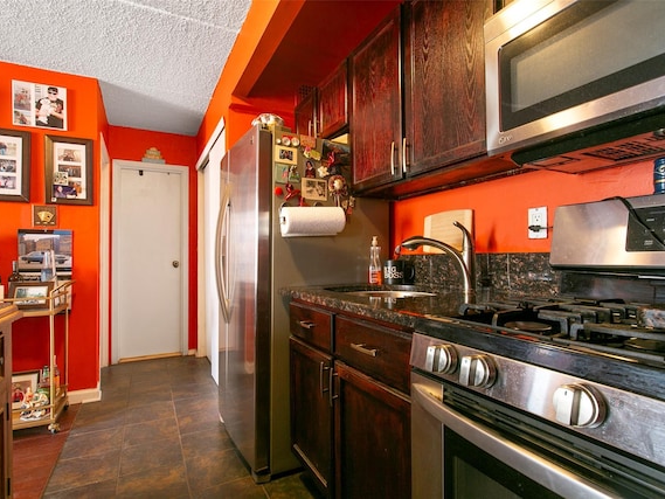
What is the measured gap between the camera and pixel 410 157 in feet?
4.87

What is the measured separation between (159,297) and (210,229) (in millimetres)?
1097

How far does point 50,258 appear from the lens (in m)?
2.62

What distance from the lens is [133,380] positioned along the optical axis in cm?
320

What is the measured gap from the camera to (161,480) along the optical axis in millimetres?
1754

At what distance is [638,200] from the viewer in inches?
38.1

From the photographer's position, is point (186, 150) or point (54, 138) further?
point (186, 150)

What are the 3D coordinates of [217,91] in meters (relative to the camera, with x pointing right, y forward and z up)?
(-0.98, 3.06, 1.35)

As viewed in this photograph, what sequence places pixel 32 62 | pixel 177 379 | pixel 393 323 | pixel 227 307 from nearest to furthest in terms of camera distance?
1. pixel 393 323
2. pixel 227 307
3. pixel 32 62
4. pixel 177 379

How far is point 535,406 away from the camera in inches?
24.1

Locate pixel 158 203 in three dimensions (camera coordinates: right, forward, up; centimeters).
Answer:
(-193, 399, 51)

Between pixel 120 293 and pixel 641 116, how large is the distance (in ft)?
14.1

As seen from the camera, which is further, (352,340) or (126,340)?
(126,340)

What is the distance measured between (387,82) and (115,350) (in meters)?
3.76

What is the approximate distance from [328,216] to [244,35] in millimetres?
1376

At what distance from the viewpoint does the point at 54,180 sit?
2.70m

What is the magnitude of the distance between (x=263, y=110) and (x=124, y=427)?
8.02 feet

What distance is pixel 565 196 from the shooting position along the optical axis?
4.04ft

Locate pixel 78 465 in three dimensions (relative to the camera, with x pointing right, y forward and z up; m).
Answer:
(-1.33, 1.90, -1.14)

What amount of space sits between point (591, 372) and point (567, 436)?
0.40ft

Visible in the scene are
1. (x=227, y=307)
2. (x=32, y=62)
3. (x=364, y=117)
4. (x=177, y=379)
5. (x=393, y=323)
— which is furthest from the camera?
(x=177, y=379)

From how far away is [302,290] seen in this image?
64.3 inches

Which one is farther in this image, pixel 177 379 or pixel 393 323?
pixel 177 379
